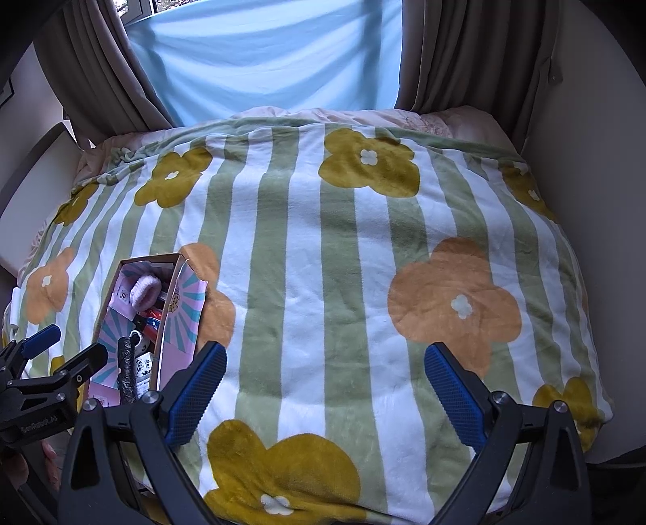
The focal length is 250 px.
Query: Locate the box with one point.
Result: (172, 306)
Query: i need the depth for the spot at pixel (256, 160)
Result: 62.6 centimetres.
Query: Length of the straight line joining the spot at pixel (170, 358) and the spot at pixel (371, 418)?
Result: 33.2 centimetres.
